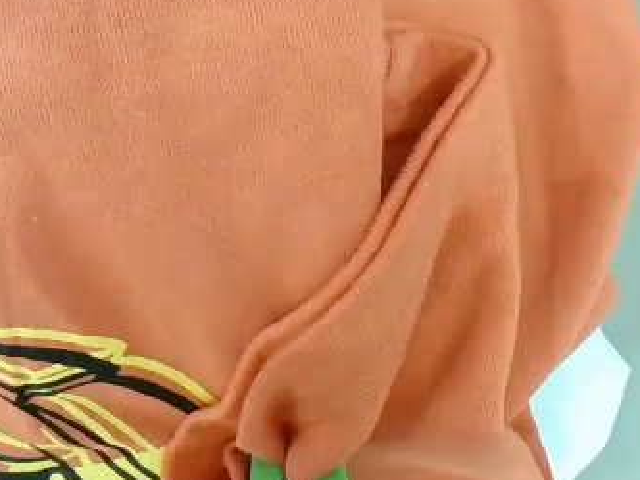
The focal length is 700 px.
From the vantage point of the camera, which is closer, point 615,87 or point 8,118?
point 8,118

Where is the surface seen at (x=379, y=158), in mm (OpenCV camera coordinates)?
(9, -13, 109)

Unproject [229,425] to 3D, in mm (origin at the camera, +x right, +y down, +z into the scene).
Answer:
(-17, 34, 125)

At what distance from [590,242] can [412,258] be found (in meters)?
0.044

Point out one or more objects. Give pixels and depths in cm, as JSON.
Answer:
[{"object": "orange-red T-shirt", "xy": [127, 129], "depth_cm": 10.4}]

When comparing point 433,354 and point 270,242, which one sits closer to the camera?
point 270,242

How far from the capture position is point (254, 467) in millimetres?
124

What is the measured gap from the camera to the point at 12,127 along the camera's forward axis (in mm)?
102

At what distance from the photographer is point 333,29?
0.332 ft

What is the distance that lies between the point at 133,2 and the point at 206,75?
16mm

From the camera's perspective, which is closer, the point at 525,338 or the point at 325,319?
the point at 325,319

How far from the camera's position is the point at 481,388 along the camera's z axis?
0.438 feet

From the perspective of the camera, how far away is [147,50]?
0.101 m

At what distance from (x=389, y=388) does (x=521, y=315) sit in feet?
0.111

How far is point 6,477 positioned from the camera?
13.4 centimetres

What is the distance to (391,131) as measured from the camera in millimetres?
115

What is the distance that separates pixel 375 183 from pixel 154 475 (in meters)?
0.075

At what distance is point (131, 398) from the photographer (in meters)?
0.125
